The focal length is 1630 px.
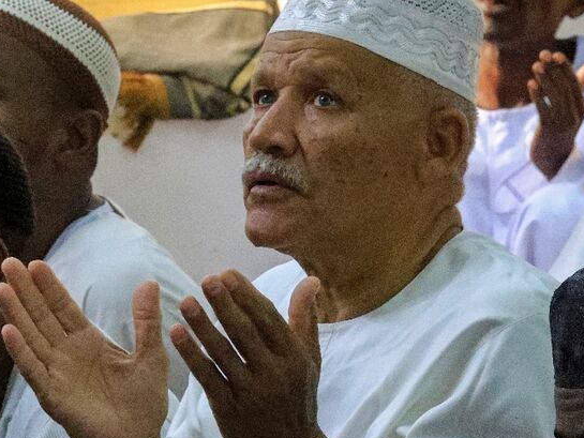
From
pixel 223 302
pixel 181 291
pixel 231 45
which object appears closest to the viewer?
pixel 223 302

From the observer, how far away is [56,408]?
2.47m

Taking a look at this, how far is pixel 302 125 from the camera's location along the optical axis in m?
2.93

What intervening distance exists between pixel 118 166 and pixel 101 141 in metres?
0.11

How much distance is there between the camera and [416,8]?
300cm

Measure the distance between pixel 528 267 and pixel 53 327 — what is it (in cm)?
83

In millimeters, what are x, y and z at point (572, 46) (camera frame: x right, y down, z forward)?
(877, -539, 5119)

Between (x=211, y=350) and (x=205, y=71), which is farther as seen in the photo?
(x=205, y=71)

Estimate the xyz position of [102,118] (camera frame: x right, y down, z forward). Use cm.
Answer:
(-50, -27, 432)

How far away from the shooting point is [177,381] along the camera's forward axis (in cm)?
367

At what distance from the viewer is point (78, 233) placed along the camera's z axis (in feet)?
13.0

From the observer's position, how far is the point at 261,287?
319cm

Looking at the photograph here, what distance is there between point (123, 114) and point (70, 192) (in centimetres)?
146

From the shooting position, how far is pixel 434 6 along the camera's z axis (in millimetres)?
3022

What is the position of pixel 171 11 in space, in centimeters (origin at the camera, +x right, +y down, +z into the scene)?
(-42, -73, 574)

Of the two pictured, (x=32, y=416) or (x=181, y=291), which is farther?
(x=181, y=291)

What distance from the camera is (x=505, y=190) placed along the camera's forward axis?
4989 millimetres

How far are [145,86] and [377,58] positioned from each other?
270 centimetres

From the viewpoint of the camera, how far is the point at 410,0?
118 inches

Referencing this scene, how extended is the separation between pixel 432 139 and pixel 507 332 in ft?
1.69

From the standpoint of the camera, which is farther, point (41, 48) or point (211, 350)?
point (41, 48)

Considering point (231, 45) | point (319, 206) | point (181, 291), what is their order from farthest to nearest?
point (231, 45) > point (181, 291) > point (319, 206)

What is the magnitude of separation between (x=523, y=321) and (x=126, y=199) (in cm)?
321
